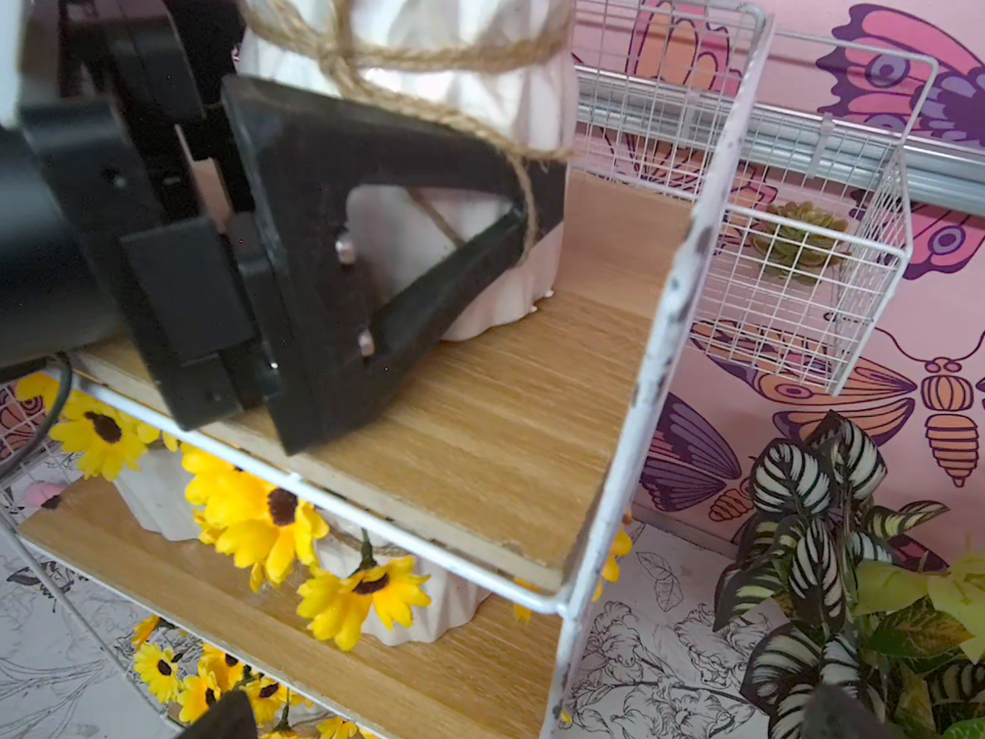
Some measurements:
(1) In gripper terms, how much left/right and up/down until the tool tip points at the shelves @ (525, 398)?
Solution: left: 0.1 inches, up: 0.9 inches
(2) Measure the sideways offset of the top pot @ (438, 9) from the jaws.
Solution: left: 0.7 inches
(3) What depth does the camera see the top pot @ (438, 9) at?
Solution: 4.3 inches
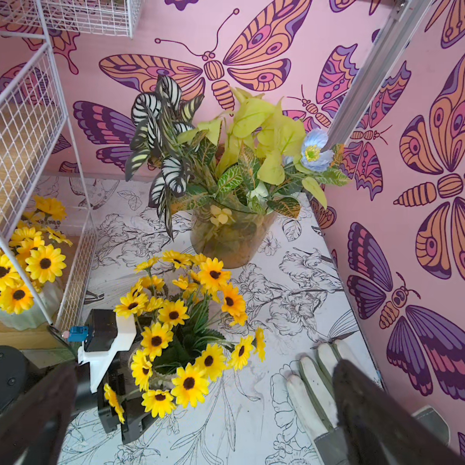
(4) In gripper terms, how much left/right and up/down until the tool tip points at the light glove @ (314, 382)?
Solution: right: 6.6 inches, down: 11.4 inches
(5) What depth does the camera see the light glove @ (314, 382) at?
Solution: 15.8 inches
